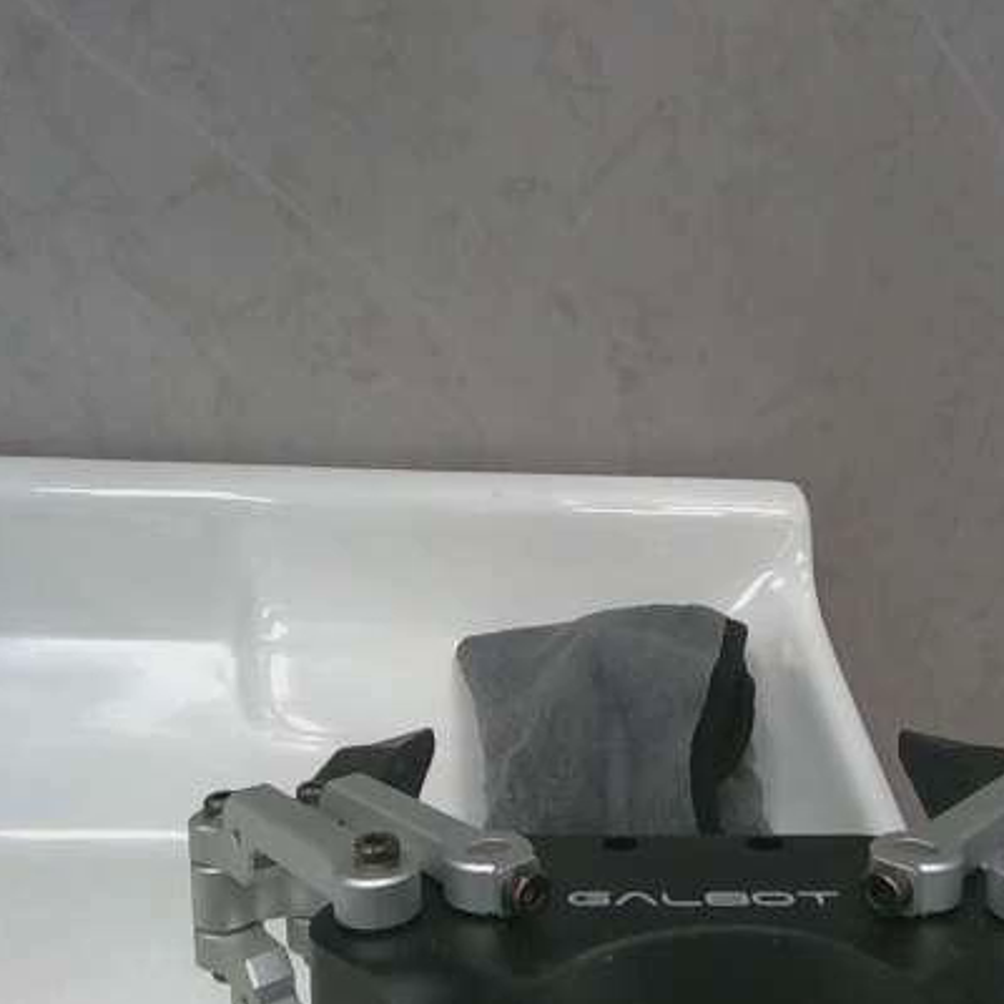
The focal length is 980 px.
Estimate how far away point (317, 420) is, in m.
0.374
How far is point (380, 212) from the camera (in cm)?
33.3
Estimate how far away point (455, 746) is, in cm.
34.1
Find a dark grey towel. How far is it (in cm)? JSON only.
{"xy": [618, 711], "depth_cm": 28.8}
